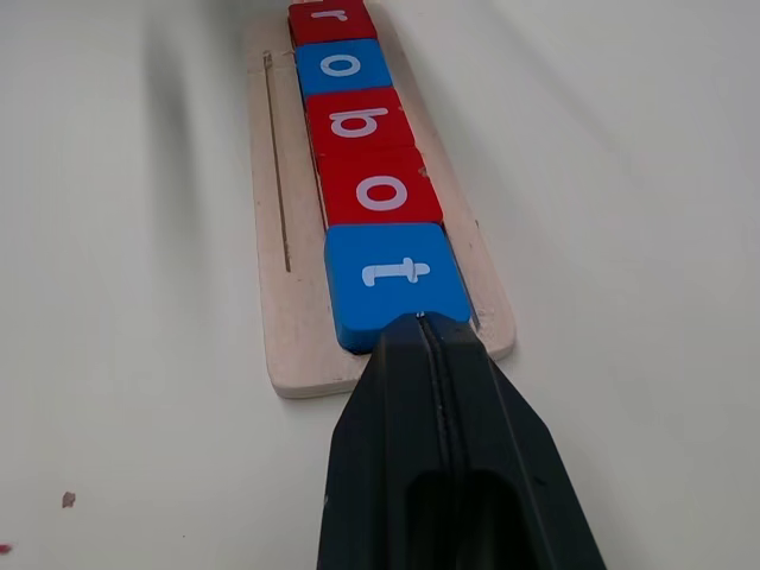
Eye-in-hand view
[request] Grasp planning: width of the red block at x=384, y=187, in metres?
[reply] 0.032 metres
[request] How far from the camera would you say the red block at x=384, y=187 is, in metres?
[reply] 0.136 metres
